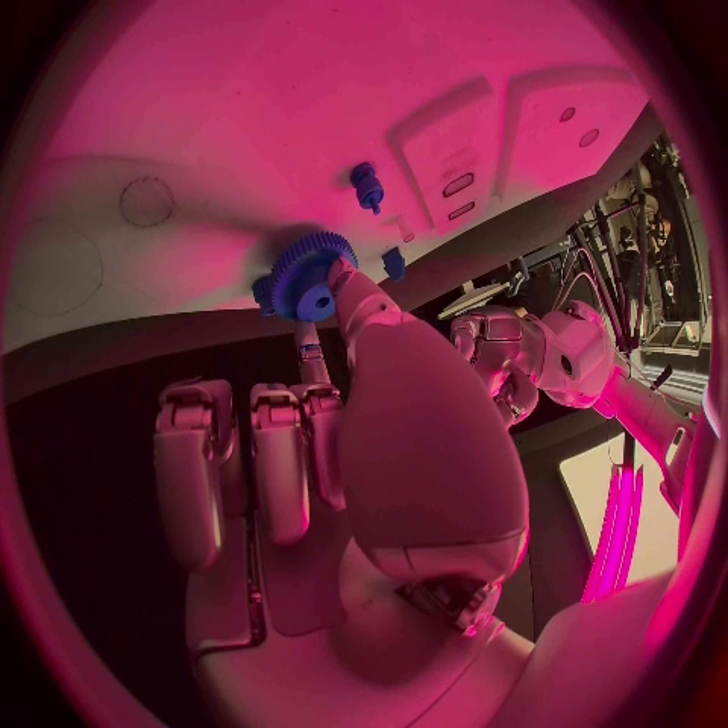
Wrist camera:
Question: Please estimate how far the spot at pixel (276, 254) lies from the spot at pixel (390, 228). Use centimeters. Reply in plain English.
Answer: In the real scene, the spot at pixel (276, 254) and the spot at pixel (390, 228) are separated by 8.9 centimeters, point to point.

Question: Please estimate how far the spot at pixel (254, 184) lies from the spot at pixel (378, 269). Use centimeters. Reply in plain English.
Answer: In the real scene, the spot at pixel (254, 184) and the spot at pixel (378, 269) are separated by 16.7 centimeters, point to point.

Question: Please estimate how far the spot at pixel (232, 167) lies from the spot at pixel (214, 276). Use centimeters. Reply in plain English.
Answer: In the real scene, the spot at pixel (232, 167) and the spot at pixel (214, 276) are separated by 7.3 centimeters, point to point.

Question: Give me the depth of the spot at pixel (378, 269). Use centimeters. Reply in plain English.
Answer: In this image, the depth of the spot at pixel (378, 269) is roughly 22.0 centimeters.

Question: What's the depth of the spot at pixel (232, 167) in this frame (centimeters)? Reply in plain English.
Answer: The z-distance from the camera to the spot at pixel (232, 167) is 5.7 centimeters.

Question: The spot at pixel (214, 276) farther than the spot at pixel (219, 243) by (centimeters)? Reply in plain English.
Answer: The difference in camera distance, the spot at pixel (214, 276) minus the spot at pixel (219, 243), is 2.2 centimeters.

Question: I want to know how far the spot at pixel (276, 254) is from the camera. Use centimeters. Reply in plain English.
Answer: The spot at pixel (276, 254) lies at roughly 12.4 centimeters from the camera.

